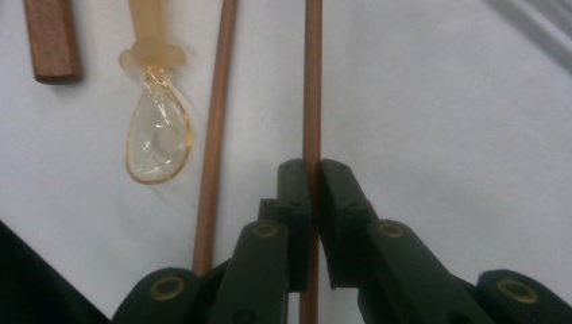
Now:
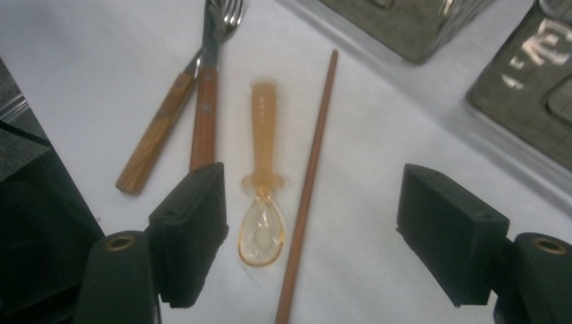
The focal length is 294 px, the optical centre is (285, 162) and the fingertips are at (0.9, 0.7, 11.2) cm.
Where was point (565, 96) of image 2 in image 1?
out of view
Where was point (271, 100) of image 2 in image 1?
out of view
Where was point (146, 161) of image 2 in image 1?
out of view
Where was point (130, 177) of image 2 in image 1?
out of view
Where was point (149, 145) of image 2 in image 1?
out of view
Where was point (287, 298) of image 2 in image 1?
[207, 215]
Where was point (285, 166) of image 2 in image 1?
[188, 32]
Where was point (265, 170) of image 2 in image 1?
[152, 39]
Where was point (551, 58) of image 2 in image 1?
out of view
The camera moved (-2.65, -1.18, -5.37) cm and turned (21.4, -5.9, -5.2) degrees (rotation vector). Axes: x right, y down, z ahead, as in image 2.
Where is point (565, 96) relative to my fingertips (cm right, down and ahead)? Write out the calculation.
In image 1: out of view, so can't triangulate
Depth ≈ 14.6 cm
Right of the camera = (x - centre x) * depth / focal length = (565 - 285) * 14.6 / 294 = 13.9 cm
Down from the camera = (y - centre y) * depth / focal length = (96 - 162) * 14.6 / 294 = -3.3 cm
Offset = (right, down, depth) - fingertips = (13.9, -3.3, 14.6) - (0.9, 0.7, 11.2) = (13.0, -4.0, 3.4) cm
Is that point where the fingertips would close? no
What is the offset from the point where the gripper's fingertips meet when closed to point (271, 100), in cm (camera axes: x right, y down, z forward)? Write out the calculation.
In image 1: out of view, so can't triangulate
Depth ≈ 20.4 cm
Right of the camera = (x - centre x) * depth / focal length = (271 - 285) * 20.4 / 294 = -1.0 cm
Down from the camera = (y - centre y) * depth / focal length = (100 - 162) * 20.4 / 294 = -4.3 cm
Offset = (right, down, depth) - fingertips = (-1.0, -4.3, 20.4) - (0.9, 0.7, 11.2) = (-1.9, -5.0, 9.2) cm
Is that point where the fingertips would close? no
